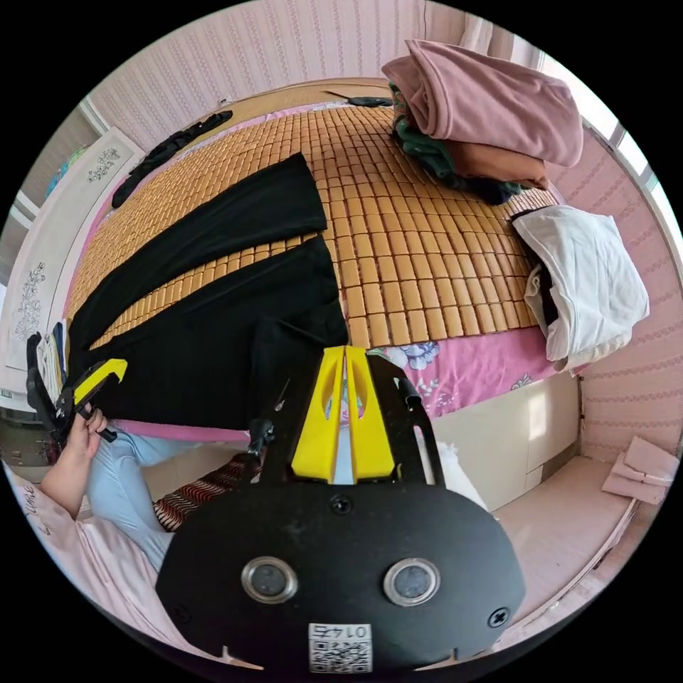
(1) Is the separation between the spot at pixel (255, 274) and the camera under 3.8 in? (yes/no)
Solution: no
(2) Is the separation between the spot at pixel (287, 178) and the camera under 7 in? (yes/no)
Solution: no
(3) Is the separation between the spot at pixel (255, 389) and the camera under 4 in? (yes/no)
Solution: no
(4) Is the separation between the spot at pixel (372, 361) and the camera under 2 in? (yes/no)
Solution: no
(5) Is the separation between the spot at pixel (267, 374) and the camera under 20 in? (yes/no)
Solution: yes
(6) Is the separation between the spot at pixel (329, 279) and the camera under 20 in? (yes/no)
Solution: yes
(7) Camera distance of the spot at pixel (457, 186)?
Solution: about 8.5 in
